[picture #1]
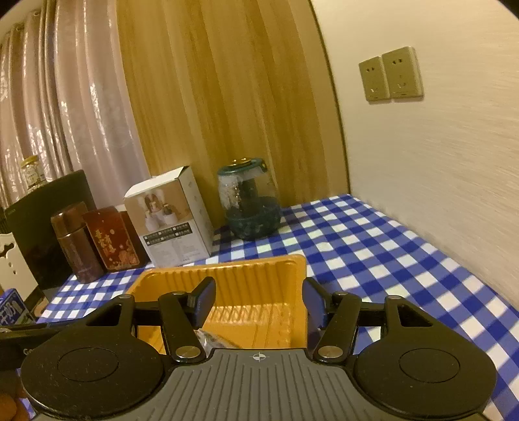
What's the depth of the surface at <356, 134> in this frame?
Around 0.527 m.
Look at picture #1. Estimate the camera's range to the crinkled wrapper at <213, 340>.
Around 0.252 m.
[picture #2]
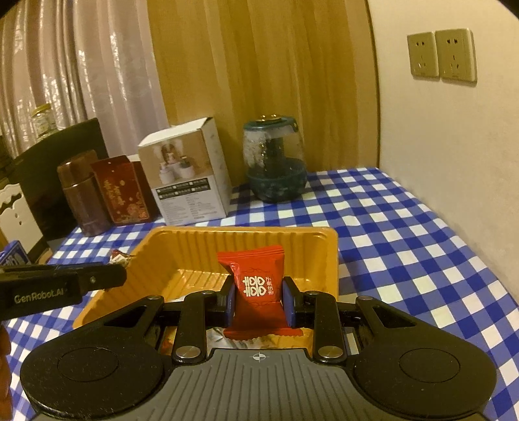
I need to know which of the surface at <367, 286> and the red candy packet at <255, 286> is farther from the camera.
The surface at <367, 286>.
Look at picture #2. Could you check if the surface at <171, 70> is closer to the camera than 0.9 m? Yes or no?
Yes.
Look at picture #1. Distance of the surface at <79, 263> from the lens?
Around 0.485 m.
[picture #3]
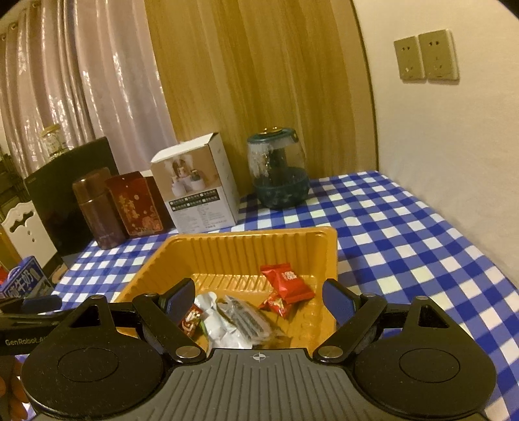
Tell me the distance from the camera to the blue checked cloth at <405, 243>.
Around 0.339 m.
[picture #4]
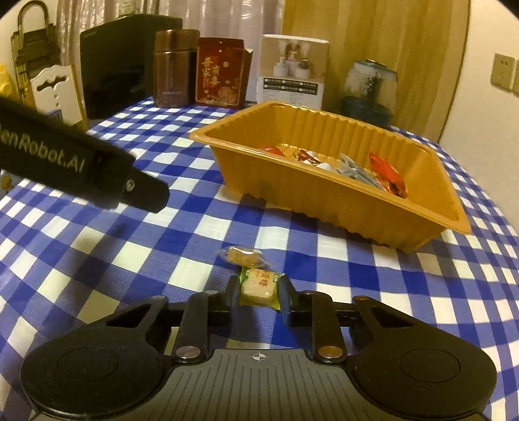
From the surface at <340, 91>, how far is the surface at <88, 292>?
Around 0.643 m.
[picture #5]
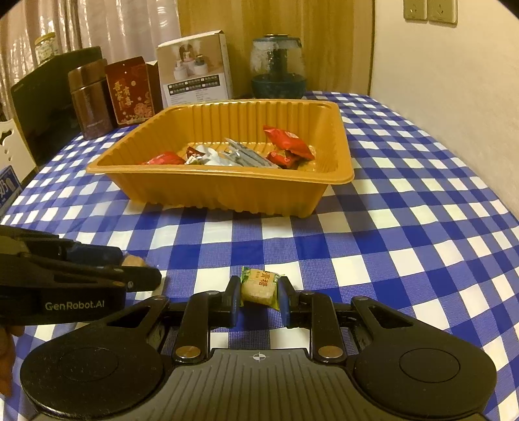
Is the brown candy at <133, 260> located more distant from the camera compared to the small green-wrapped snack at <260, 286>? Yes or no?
Yes.
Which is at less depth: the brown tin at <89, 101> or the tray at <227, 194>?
The tray.
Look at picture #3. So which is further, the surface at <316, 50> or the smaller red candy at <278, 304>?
The surface at <316, 50>.
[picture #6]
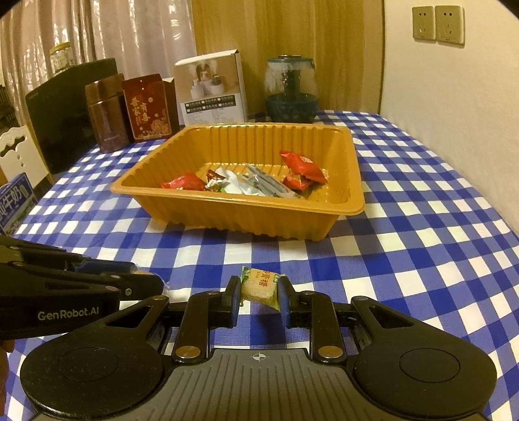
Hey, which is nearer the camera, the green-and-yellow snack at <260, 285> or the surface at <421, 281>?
The green-and-yellow snack at <260, 285>.
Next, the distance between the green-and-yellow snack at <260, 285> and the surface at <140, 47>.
Around 1.584 m.
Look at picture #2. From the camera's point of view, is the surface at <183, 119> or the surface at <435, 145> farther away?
The surface at <183, 119>.
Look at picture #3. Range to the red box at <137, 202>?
Around 0.513 m.
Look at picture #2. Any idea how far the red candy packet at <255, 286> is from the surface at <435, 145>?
Around 0.421 m.
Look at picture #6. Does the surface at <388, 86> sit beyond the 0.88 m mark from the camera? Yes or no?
No.
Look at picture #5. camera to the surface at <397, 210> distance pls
Around 0.232 m.
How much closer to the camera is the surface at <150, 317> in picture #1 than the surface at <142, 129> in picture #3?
1.212 m.
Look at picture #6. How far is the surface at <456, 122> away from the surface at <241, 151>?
Around 0.419 m.
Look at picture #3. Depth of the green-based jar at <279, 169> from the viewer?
Around 0.475 m.
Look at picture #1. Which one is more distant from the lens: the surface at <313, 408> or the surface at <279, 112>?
The surface at <279, 112>.
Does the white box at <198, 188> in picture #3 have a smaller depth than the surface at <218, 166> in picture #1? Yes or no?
Yes.
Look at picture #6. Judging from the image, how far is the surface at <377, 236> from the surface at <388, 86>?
Around 0.544 m.
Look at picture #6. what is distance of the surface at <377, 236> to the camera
Around 0.245 m.
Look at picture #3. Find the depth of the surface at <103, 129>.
Around 1.258 m.
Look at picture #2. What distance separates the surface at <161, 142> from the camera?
Around 0.389 m.
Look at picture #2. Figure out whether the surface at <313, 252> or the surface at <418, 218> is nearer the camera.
The surface at <313, 252>.
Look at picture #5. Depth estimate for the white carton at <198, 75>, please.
Around 0.411 m.
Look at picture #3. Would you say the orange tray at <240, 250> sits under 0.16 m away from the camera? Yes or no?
No.
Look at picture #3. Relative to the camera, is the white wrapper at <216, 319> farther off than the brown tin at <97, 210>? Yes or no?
No.
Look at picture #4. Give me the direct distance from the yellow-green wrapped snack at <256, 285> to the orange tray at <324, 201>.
Around 0.105 m.
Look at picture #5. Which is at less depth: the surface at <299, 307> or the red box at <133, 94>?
The surface at <299, 307>.
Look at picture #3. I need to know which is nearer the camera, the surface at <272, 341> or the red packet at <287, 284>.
The surface at <272, 341>.
